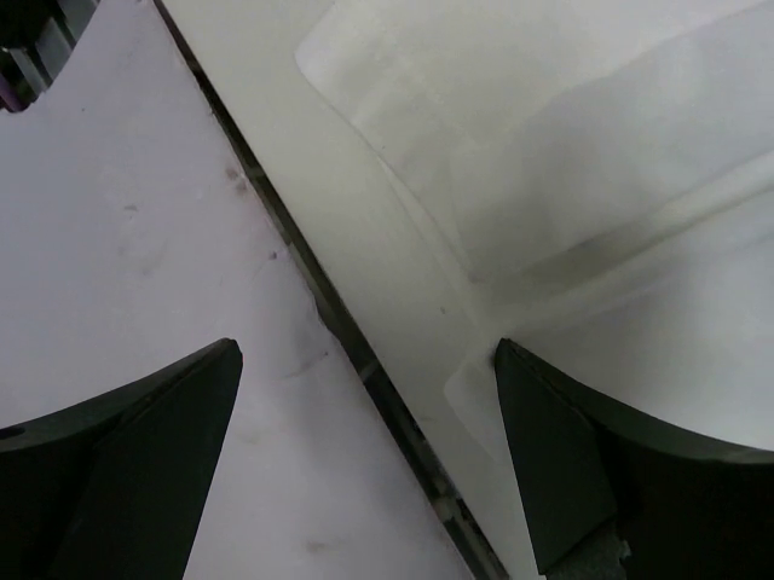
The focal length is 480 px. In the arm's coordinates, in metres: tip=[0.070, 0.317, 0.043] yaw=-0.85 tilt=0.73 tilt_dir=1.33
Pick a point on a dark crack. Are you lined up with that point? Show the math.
Dark crack: pixel (321, 303)
Where the gripper would land if lowered vertically: (406, 321)
Offset right in the picture: about -0.039 m
Offset up in the picture: about 0.001 m
Picture right, in the arm's axes = (cos(yaw), sin(yaw)) = (cos(-0.85), sin(-0.85)) = (0.660, -0.751)
Picture up, in the arm's axes = (-sin(yaw), cos(yaw)) = (0.751, 0.660)
Move = offset right * picture right + offset up * picture up = -0.039 * (0.660, -0.751) + 0.001 * (0.751, 0.660) = (-0.025, 0.030) m
Target = tip + move = (0.070, 0.317) + (-0.025, 0.030) = (0.045, 0.347) m
Length of the move = sqrt((-0.025)^2 + 0.030^2) = 0.039 m
Lined up (within 0.02 m)? 0.039 >= 0.02, so no
